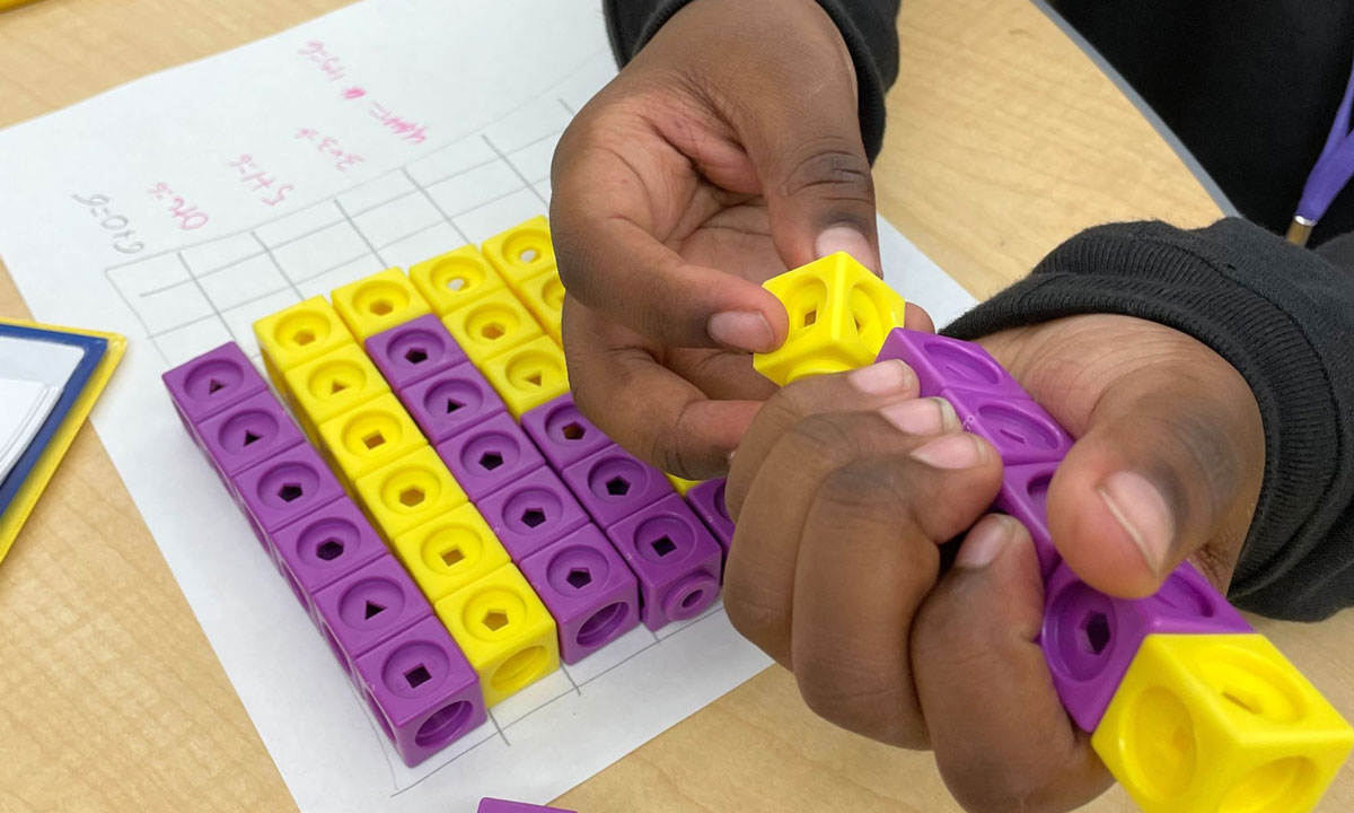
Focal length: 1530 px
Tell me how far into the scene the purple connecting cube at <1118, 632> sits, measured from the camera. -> Approximately 186 mm.
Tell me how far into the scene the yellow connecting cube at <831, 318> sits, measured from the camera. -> Approximately 224 mm.
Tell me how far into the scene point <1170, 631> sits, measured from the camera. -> Approximately 179 mm.
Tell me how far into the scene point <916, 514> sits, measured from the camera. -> Approximately 198 mm.
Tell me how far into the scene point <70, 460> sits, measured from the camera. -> Approximately 295 mm.
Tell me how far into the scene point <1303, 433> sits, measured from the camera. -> Approximately 248 mm.
